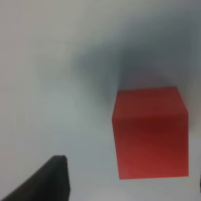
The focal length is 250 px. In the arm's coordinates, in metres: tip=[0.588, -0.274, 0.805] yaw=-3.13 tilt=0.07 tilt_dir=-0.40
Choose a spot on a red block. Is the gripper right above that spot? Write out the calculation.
Red block: at (150, 134)
Where the gripper would land: (132, 149)
Offset right in the picture: about 0.009 m
Offset up in the picture: about 0.009 m
Picture right, in the arm's axes = (cos(yaw), sin(yaw)) = (cos(-3.13), sin(-3.13)) = (-1.000, -0.012)
Picture up, in the arm's axes = (-sin(yaw), cos(yaw)) = (0.012, -1.000)
Move = offset right * picture right + offset up * picture up = 0.009 * (-1.000, -0.012) + 0.009 * (0.012, -1.000) = (-0.009, -0.009) m
Goal = tip + move = (0.588, -0.274) + (-0.009, -0.009) = (0.579, -0.283) m
Length of the move = sqrt((-0.009)^2 + (-0.009)^2) = 0.013 m
Lined up (within 0.02 m)? 0.013 < 0.02, so yes
